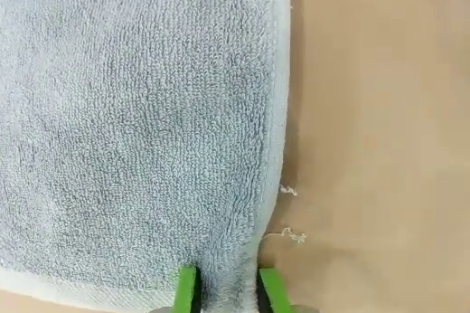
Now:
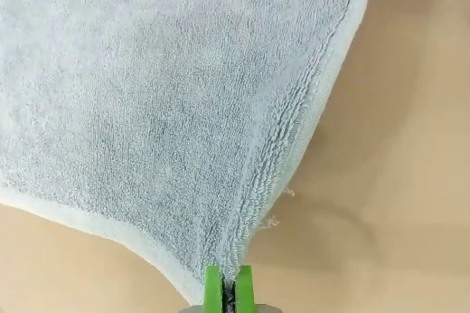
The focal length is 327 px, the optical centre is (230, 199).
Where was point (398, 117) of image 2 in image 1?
[342, 119]
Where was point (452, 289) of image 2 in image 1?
out of view
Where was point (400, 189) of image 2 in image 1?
[352, 220]
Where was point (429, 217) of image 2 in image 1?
[394, 251]
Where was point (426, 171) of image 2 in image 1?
[387, 192]
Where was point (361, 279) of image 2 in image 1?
out of view
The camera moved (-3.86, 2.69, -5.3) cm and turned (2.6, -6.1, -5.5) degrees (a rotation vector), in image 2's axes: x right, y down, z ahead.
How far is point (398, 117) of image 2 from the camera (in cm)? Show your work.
Match in image 1: (342, 119)
Lens distortion: too large to triangulate
Estimated depth ≈ 17.0 cm
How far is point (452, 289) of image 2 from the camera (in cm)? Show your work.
Match in image 1: out of view, so can't triangulate
Estimated depth ≈ 19.1 cm
